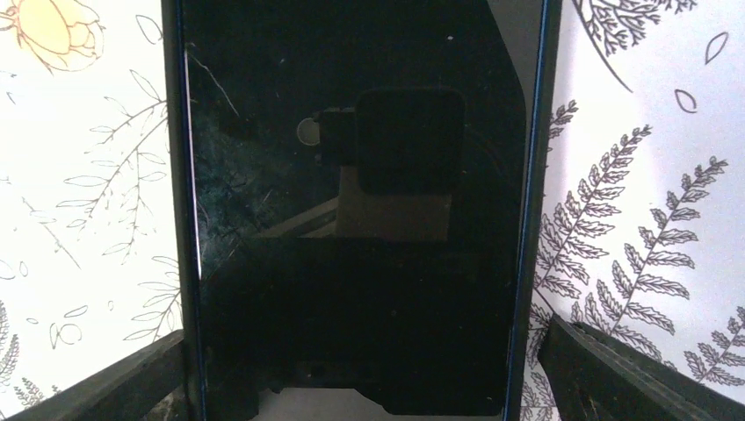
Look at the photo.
- The gripper needs to line up with the black glossy slab located at (351, 175); what side-to-side move does that take in inches? Tell me briefly.
- Probably 0.3 in left.
- What's the along-axis gap between the gripper tips and the black glossy slab located at (351, 175) in inches? Tell me briefly.
- About 0.4 in.
